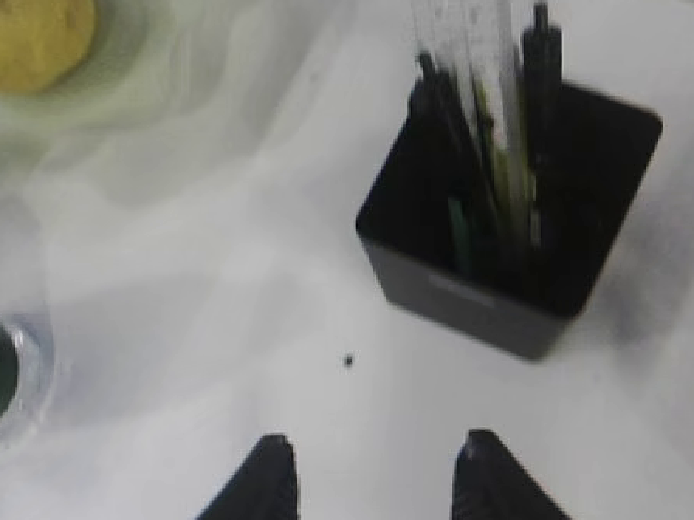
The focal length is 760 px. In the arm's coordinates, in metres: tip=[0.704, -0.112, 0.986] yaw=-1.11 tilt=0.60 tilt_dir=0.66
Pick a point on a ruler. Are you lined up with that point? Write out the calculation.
Ruler: pixel (460, 0)
Where the gripper would land, going straight down: (424, 431)
Error right in the picture ≈ 0.018 m
Error up in the picture ≈ 0.124 m
Picture right, in the arm's axes = (cos(yaw), sin(yaw)) = (cos(-1.11), sin(-1.11)) = (0.445, -0.896)
Picture up, in the arm's axes = (-sin(yaw), cos(yaw)) = (0.896, 0.445)
Move = error right × picture right + error up × picture up = 0.018 × (0.445, -0.896) + 0.124 × (0.896, 0.445) = (0.119, 0.039) m
Goal = tip + move = (0.704, -0.112) + (0.119, 0.039) = (0.823, -0.073) m
Length of the move = √(0.119² + 0.039²) = 0.125 m
Lined up (within 0.02 m)? 0.125 ≥ 0.02, so no
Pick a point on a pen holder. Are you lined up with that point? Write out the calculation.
Pen holder: pixel (606, 138)
Where the gripper would land, going straight down: (424, 431)
Error right in the picture ≈ 0.063 m
Error up in the picture ≈ 0.093 m
Picture right, in the arm's axes = (cos(yaw), sin(yaw)) = (cos(-1.11), sin(-1.11)) = (0.445, -0.896)
Picture up, in the arm's axes = (-sin(yaw), cos(yaw)) = (0.896, 0.445)
Move = error right × picture right + error up × picture up = 0.063 × (0.445, -0.896) + 0.093 × (0.896, 0.445) = (0.111, -0.015) m
Goal = tip + move = (0.704, -0.112) + (0.111, -0.015) = (0.815, -0.127) m
Length of the move = √(0.111² + (-0.015)²) = 0.112 m
Lined up (within 0.02 m)? 0.112 ≥ 0.02, so no
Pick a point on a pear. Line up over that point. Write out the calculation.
Pear: pixel (10, 19)
Where the gripper would land, going straight down: (424, 431)
Error right in the picture ≈ -0.173 m
Error up in the picture ≈ 0.175 m
Picture right, in the arm's axes = (cos(yaw), sin(yaw)) = (cos(-1.11), sin(-1.11)) = (0.445, -0.896)
Picture up, in the arm's axes = (-sin(yaw), cos(yaw)) = (0.896, 0.445)
Move = error right × picture right + error up × picture up = -0.173 × (0.445, -0.896) + 0.175 × (0.896, 0.445) = (0.080, 0.233) m
Goal = tip + move = (0.704, -0.112) + (0.080, 0.233) = (0.784, 0.121) m
Length of the move = √(0.080² + 0.233²) = 0.246 m
Lined up before moving (within 0.02 m)? 0.246 ≥ 0.02, so no
